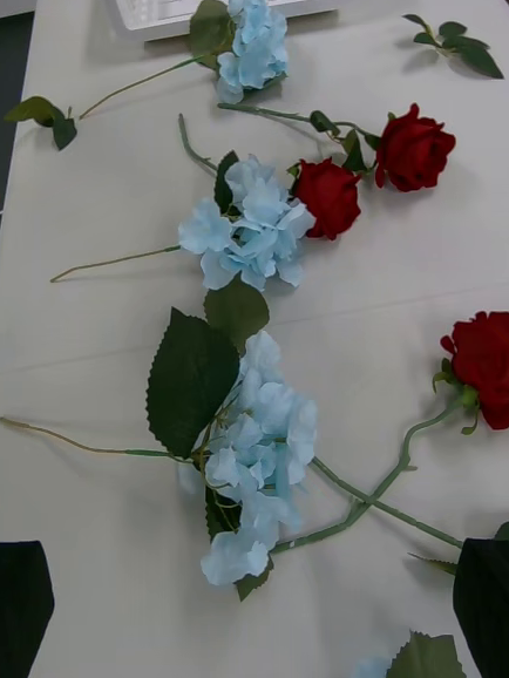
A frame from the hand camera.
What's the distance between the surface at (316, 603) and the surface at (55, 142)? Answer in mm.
627 millimetres

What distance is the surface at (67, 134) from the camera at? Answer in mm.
620 millimetres

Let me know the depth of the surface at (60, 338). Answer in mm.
479 millimetres

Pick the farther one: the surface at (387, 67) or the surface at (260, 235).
the surface at (387, 67)

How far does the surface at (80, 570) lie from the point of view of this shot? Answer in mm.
378 millimetres

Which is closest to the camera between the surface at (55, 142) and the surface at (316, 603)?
the surface at (316, 603)

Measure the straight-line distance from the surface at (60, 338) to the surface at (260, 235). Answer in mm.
239 millimetres

